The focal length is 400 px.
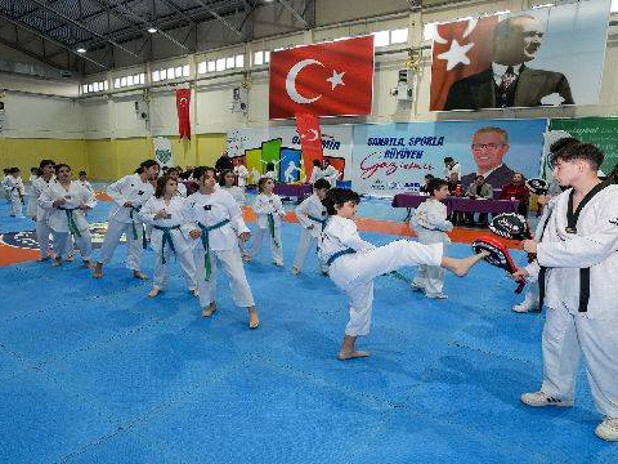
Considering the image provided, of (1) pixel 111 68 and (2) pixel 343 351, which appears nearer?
(2) pixel 343 351

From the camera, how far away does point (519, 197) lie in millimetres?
10462

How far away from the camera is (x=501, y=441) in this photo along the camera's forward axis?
2.71 m

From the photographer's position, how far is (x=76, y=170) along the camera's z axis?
2976cm

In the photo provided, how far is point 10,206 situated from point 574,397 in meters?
17.6

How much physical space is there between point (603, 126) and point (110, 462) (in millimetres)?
15233

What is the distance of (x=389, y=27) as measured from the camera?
15993 mm

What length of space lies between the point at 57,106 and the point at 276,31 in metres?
18.7

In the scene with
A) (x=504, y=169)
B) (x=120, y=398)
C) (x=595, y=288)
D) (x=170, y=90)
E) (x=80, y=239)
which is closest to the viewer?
(x=595, y=288)

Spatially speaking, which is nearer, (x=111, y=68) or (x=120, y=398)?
(x=120, y=398)

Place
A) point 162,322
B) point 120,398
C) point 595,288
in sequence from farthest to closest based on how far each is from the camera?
point 162,322 → point 120,398 → point 595,288

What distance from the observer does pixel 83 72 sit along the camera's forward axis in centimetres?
2954

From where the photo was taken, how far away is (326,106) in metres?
17.7

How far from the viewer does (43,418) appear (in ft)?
10.0

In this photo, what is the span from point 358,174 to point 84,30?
62.2 feet

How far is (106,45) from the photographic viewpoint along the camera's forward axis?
27512 mm

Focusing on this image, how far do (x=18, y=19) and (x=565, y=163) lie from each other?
30.7m

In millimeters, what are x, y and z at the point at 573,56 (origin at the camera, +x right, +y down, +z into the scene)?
(8293, -5498, 11950)

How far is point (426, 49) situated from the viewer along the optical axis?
49.9ft

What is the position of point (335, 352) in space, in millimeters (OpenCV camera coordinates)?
(279, 1231, 4045)

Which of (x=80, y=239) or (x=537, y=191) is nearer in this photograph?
(x=537, y=191)

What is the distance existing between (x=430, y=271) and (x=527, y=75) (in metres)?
10.8

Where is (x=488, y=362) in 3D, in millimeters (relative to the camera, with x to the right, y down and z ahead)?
(1763, 1278, 3784)
